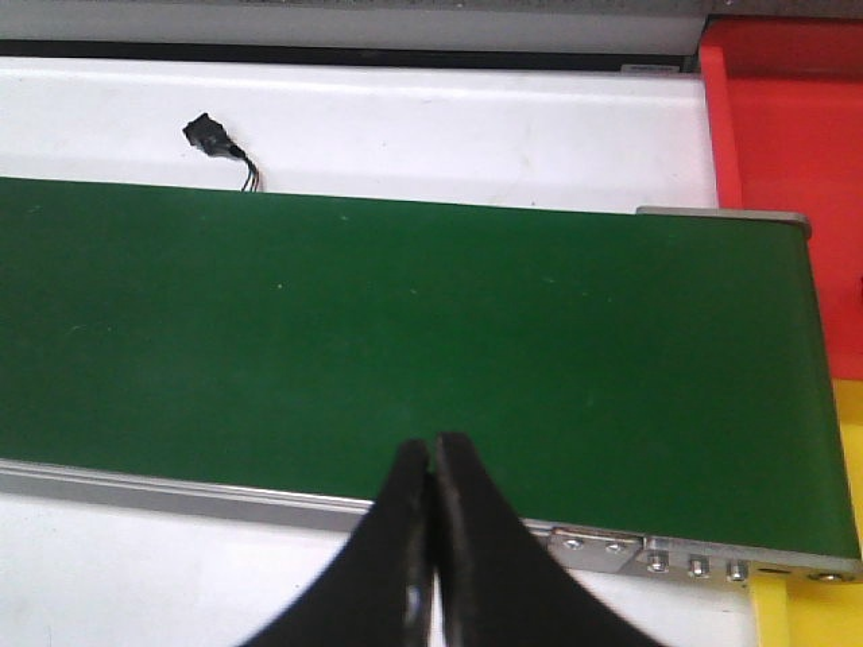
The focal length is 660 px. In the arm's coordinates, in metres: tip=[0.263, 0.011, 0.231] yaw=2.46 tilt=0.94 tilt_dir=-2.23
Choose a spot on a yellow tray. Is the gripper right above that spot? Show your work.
Yellow tray: at (817, 615)
Spot straight below the gripper: (456, 622)
Offset right in the picture ≈ 0.155 m
Offset up in the picture ≈ 0.009 m
Picture right, in the arm's axes = (cos(yaw), sin(yaw)) = (cos(2.46), sin(2.46)) = (-0.777, 0.630)
Picture up, in the arm's axes = (-sin(yaw), cos(yaw)) = (-0.630, -0.777)
Move = offset right × picture right + offset up × picture up = 0.155 × (-0.777, 0.630) + 0.009 × (-0.630, -0.777) = (-0.126, 0.091) m
New position = tip + move = (0.263, 0.011) + (-0.126, 0.091) = (0.137, 0.102) m
Distance to move = √((-0.126)² + 0.091²) = 0.155 m
Lined up (within 0.02 m)? 0.155 ≥ 0.02, so no
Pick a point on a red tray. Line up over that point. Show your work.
Red tray: at (788, 109)
Spot straight below the gripper: (456, 622)
Offset right in the picture ≈ 0.219 m
Offset up in the picture ≈ 0.301 m
Picture right, in the arm's axes = (cos(yaw), sin(yaw)) = (cos(2.46), sin(2.46)) = (-0.777, 0.630)
Picture up, in the arm's axes = (-sin(yaw), cos(yaw)) = (-0.630, -0.777)
Move = offset right × picture right + offset up × picture up = 0.219 × (-0.777, 0.630) + 0.301 × (-0.630, -0.777) = (-0.360, -0.096) m
New position = tip + move = (0.263, 0.011) + (-0.360, -0.096) = (-0.097, -0.085) m
Distance to move = √((-0.360)² + (-0.096)²) = 0.373 m
Lined up already (within 0.02 m)? 0.373 ≥ 0.02, so no
